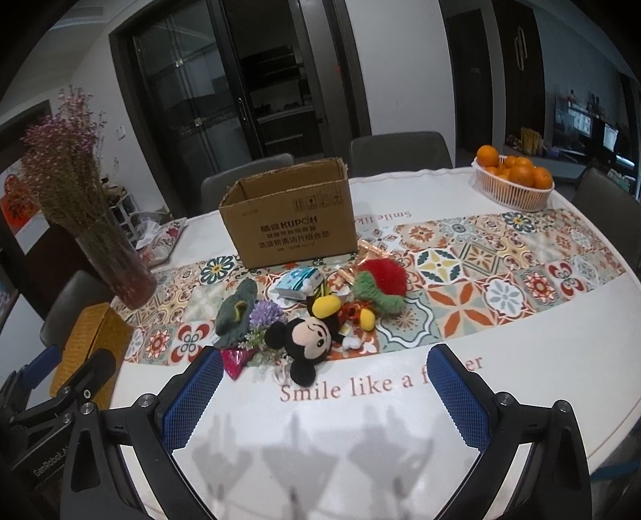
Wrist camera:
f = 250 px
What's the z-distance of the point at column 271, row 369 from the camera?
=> about 33.1 cm
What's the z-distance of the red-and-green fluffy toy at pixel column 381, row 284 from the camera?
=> about 33.1 cm
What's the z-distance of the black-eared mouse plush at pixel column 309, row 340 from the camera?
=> about 29.6 cm
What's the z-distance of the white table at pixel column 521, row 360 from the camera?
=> about 24.8 cm
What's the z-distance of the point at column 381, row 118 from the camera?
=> about 126.1 cm
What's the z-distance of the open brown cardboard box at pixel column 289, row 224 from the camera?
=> about 42.4 cm
